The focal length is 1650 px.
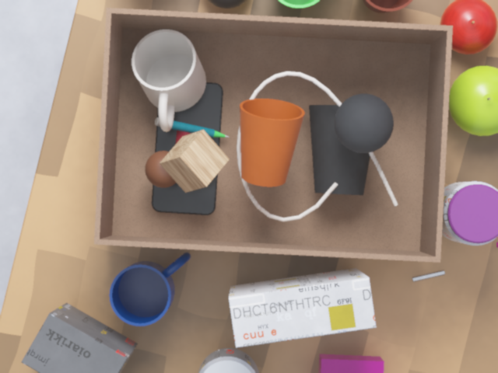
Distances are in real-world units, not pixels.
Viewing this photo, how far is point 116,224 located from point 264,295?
0.935ft

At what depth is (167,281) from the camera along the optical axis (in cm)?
187.9

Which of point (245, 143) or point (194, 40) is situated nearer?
point (245, 143)

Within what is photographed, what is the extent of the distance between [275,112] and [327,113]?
64 mm

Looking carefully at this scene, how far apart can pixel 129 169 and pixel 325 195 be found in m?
0.24

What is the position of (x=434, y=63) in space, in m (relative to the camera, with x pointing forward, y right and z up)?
(1.918, 0.216, 0.143)

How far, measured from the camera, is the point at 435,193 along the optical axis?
1.84 m

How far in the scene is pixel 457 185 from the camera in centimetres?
187.6

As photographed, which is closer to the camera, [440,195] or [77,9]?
[440,195]

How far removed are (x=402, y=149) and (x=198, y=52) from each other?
0.27 meters

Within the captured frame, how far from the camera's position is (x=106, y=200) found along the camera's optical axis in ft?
6.16

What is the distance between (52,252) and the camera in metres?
1.98

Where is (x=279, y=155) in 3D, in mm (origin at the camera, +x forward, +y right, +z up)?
(1833, 34, 35)

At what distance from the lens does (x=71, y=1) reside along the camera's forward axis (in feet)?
8.56

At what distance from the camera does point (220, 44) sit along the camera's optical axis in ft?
6.48

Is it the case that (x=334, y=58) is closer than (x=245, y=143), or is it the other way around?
(x=245, y=143)

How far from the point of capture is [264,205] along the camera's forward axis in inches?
77.70
